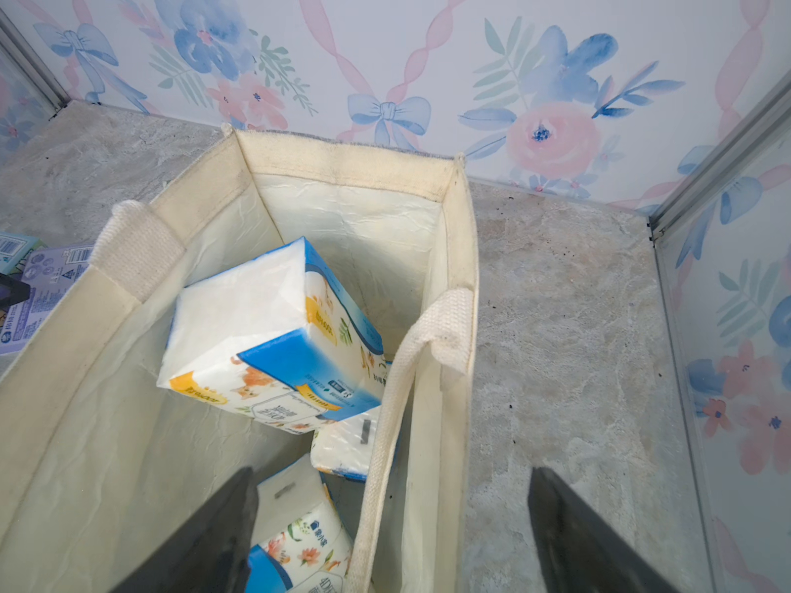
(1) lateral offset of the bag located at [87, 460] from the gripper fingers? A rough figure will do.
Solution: To be in line with the bag located at [87, 460], the fingertips should slide 0.15 metres to the left.
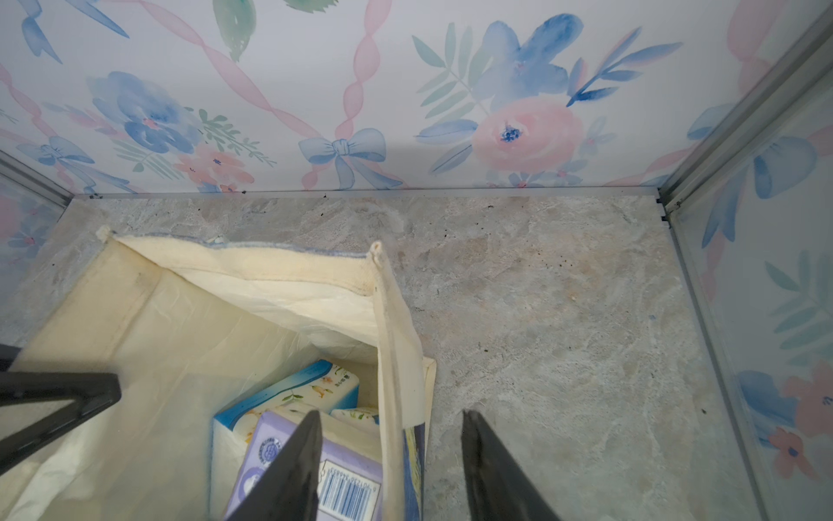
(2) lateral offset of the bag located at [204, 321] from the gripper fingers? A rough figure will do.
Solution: To be in line with the bag located at [204, 321], the fingertips should slide 0.14 metres to the left.
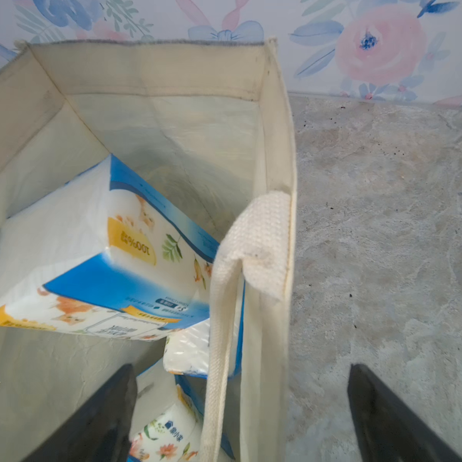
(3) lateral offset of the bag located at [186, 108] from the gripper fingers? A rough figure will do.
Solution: To be in line with the bag located at [186, 108], the fingertips should slide 0.04 metres to the left.
